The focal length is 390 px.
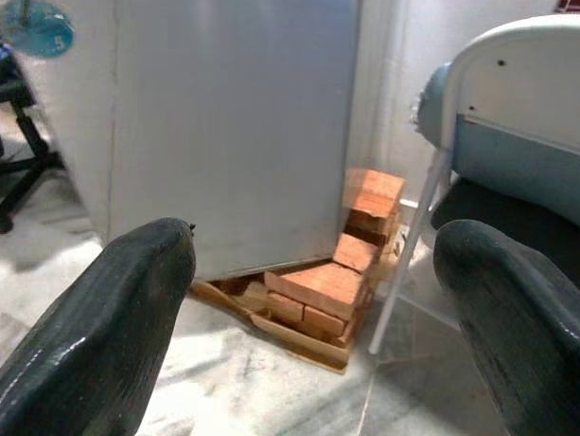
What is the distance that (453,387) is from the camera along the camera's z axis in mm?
839

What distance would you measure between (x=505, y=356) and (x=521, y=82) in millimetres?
484

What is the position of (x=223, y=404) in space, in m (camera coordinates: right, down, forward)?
(-0.142, 0.396, 0.815)

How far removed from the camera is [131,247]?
2.93 inches

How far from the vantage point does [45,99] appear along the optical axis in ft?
1.629

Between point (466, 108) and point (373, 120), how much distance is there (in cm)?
40.6

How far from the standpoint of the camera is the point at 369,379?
2.789ft

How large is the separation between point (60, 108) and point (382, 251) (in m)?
0.782

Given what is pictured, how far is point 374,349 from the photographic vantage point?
87.6 cm

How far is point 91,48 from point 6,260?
0.958m

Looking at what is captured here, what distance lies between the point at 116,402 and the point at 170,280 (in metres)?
0.026

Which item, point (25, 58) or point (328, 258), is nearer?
point (25, 58)

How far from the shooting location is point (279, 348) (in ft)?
2.969

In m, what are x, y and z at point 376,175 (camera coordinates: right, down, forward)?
(0.237, -0.116, 1.067)

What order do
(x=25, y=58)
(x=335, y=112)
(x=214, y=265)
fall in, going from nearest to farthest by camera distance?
(x=25, y=58), (x=335, y=112), (x=214, y=265)

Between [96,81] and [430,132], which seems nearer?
[96,81]

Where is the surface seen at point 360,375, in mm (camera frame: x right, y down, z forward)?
(157, 353, 857)

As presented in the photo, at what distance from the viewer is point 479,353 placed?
0.271ft

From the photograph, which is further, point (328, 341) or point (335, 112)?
point (328, 341)

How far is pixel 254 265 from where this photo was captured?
2.640 ft

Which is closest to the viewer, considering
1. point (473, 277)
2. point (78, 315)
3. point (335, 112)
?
point (78, 315)

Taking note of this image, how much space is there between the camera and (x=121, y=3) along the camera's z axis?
456mm

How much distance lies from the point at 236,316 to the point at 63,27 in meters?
0.714
